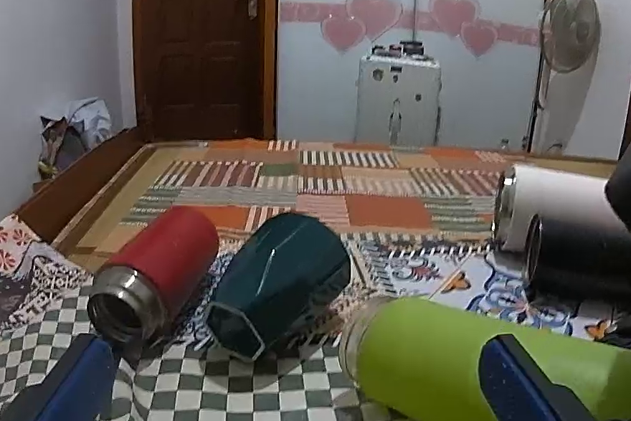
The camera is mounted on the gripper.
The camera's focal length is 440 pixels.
Query: To bring the dark teal cup seen at <275, 287> to the white cup seen at <555, 201>, is the motion to the right or to the left in the image?
Result: right
Query: The spot occupied by the dark teal cup seen at <275, 287> is where the red cup seen at <153, 280> needs to end up; what move in the camera's left/right, up/down and forward/back directions gets it there? Give it in metres. No need to be exact.
Result: 0.08 m right, then 0.00 m down, then 0.01 m back
Query: With the dark teal cup seen at <275, 287> as the fixed target, is the white cup seen at <555, 201> moved down or up in the image?
Result: down
Query: Which way across the photo must the black cup seen at <584, 259> be dragged so that it reaches the red cup seen at <153, 280>? Answer right or left.
Result: left
Query: Is the dark teal cup seen at <275, 287> narrow enough for fingers limited to a 0.03 m opening? Reply YES or NO.
Result: NO
